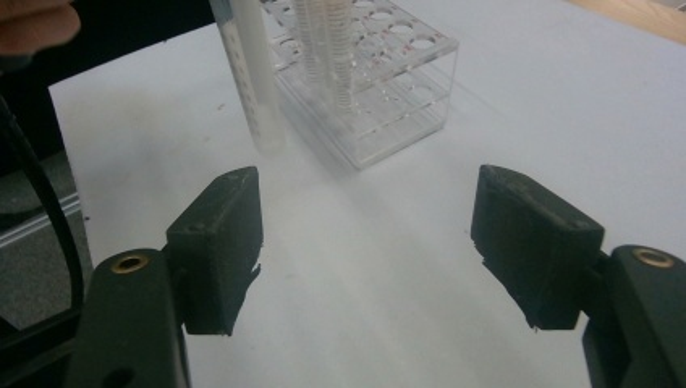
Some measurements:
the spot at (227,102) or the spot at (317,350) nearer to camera The spot at (317,350)
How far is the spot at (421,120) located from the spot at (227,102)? About 17.4 cm
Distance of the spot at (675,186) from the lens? About 22.6 cm
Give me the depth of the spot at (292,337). About 19.3 cm
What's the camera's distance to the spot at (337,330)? About 19.2 cm
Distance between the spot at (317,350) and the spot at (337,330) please About 1.4 cm
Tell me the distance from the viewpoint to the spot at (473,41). About 34.2 cm
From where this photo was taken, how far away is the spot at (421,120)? About 27.9 cm
